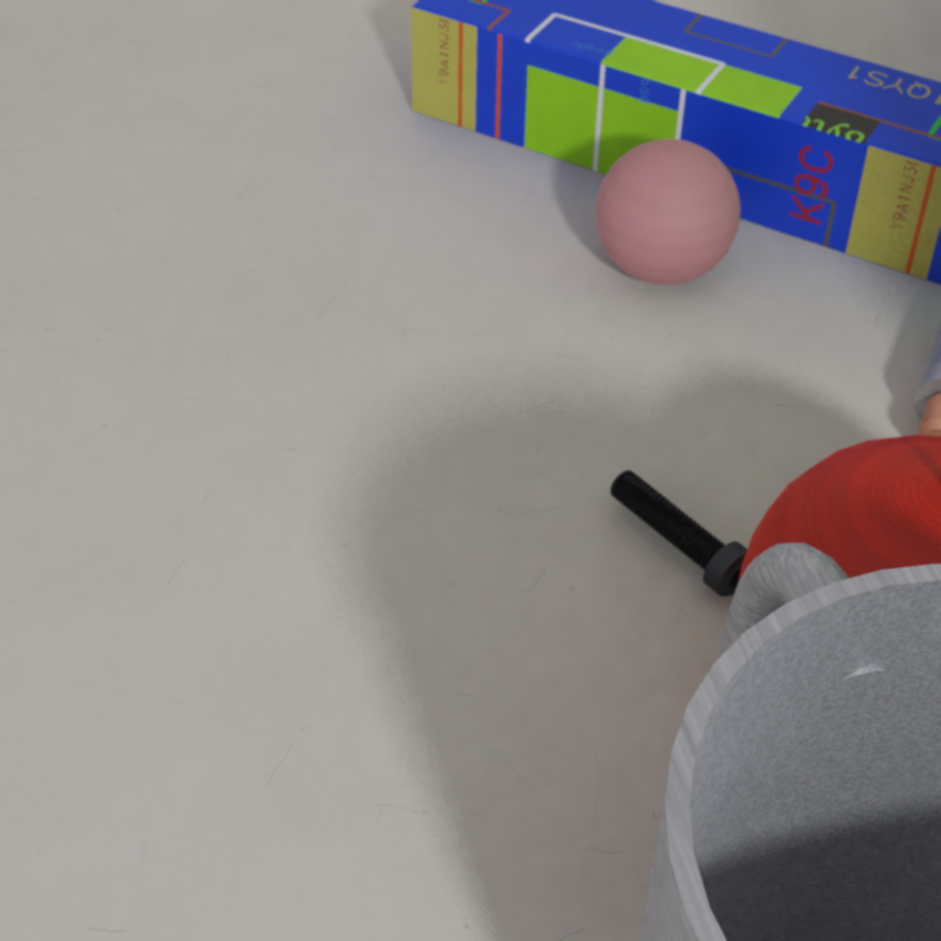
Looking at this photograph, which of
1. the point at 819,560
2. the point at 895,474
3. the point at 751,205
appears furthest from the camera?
the point at 751,205

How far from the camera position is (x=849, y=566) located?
305 mm

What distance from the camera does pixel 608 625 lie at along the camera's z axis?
37.2 cm

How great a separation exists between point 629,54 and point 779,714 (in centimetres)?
28.6

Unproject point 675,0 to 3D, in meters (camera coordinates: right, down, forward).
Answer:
(0.072, -0.166, 0.579)

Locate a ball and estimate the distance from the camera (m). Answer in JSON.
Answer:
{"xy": [667, 212], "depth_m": 0.434}

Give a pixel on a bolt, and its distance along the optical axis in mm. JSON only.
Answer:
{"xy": [682, 533], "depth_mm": 382}

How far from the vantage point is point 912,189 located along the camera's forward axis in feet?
1.472

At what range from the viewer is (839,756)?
257 mm

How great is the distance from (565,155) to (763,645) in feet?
1.006

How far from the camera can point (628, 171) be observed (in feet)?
1.444

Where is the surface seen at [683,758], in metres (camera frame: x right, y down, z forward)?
(0.027, 0.037, 0.208)

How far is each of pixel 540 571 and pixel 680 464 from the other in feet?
0.169

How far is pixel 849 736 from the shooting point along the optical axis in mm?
254

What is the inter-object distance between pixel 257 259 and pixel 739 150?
142mm

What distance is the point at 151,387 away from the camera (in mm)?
429

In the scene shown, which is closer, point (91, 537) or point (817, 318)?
point (91, 537)

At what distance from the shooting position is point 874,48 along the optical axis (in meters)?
0.557

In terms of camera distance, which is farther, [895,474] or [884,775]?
[895,474]
